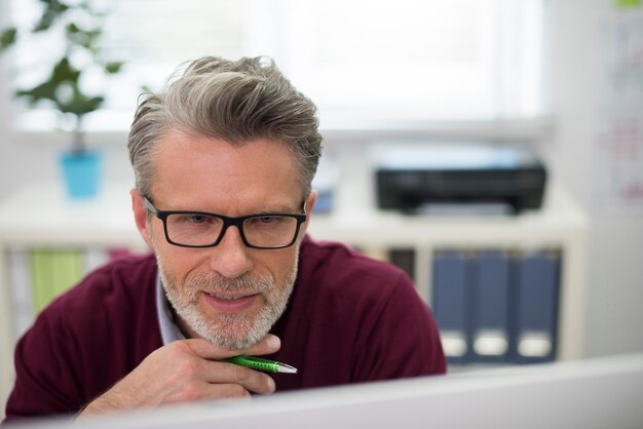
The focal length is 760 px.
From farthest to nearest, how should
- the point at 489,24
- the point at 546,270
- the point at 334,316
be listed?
the point at 489,24, the point at 546,270, the point at 334,316

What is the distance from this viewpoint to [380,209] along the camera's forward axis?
2.43 metres

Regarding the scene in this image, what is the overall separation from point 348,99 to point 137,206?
1.67 m

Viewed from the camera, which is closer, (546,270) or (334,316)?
(334,316)

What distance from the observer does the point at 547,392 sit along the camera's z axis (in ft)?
1.75

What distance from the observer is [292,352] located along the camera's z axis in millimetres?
1350

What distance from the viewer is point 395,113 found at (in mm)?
2854

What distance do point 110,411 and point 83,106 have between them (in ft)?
4.74

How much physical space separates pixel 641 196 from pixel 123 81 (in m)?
1.99

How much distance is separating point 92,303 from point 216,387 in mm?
370

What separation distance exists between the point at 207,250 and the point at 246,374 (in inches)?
7.7

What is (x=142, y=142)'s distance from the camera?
1236mm

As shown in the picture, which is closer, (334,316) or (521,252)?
(334,316)

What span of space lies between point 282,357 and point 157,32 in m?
1.81

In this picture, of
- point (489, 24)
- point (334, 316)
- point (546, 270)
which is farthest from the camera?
point (489, 24)

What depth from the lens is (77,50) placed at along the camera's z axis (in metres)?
2.69

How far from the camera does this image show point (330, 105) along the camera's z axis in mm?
2859

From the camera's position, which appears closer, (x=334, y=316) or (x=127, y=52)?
(x=334, y=316)

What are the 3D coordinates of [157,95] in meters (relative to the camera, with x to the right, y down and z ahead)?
(-0.27, -0.20, 1.24)

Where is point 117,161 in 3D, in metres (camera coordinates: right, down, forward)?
(-0.77, -0.20, 2.87)

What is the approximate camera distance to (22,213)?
94.5 inches

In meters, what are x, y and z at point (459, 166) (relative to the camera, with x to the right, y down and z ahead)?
(0.43, -0.15, 2.35)

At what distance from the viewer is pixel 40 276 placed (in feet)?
8.04
